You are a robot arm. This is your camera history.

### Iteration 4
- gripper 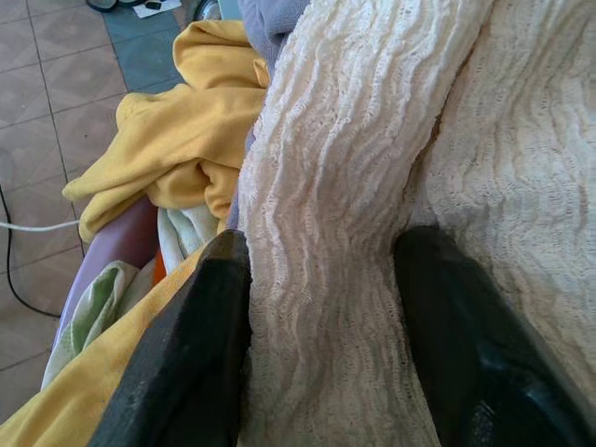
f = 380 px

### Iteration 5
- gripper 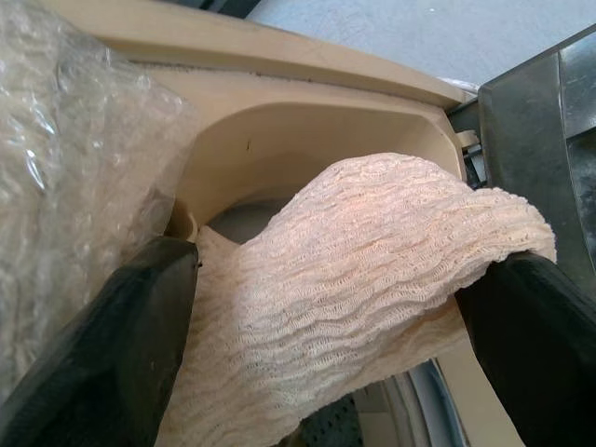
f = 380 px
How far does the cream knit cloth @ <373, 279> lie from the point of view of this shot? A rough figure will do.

Close to 8 cm.

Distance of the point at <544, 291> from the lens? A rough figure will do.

It's about 7 cm away.

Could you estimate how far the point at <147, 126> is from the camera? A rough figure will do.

Somewhere near 9 cm.

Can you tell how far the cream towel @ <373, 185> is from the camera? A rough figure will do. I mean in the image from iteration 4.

I'd say 8 cm.

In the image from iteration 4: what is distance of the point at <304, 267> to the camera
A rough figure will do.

The camera is 7 cm from the point at <304, 267>.

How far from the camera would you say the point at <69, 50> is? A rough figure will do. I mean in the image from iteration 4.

Estimated at 94 cm.

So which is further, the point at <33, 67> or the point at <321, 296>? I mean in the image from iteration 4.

It's the point at <33, 67>.

